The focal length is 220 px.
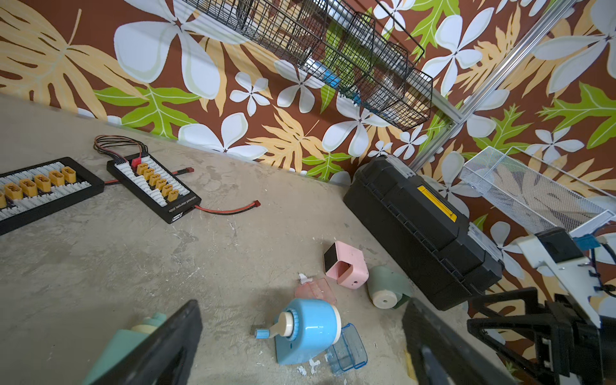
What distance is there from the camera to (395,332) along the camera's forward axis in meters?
0.443

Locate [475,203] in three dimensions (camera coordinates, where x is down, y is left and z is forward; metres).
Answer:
(0.046, -0.573, 0.725)

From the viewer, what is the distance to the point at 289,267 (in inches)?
16.58

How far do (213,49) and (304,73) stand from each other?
0.209 meters

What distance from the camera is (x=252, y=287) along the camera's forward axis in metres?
0.354

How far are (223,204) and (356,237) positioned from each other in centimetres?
36.9

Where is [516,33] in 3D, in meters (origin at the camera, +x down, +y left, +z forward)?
(-0.441, -0.638, 0.652)

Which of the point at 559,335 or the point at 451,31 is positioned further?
the point at 451,31

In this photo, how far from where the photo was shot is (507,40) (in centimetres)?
66.1

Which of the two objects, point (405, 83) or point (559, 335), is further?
point (405, 83)

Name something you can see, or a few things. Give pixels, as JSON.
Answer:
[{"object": "teal sharpener", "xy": [121, 350]}]

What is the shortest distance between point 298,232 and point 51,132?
47.2 centimetres

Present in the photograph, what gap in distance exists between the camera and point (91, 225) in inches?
11.67

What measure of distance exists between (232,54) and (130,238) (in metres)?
0.382

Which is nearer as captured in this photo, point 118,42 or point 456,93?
point 118,42

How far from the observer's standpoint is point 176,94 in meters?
0.479

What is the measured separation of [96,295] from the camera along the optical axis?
0.821 feet

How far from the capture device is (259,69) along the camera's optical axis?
49.9 cm
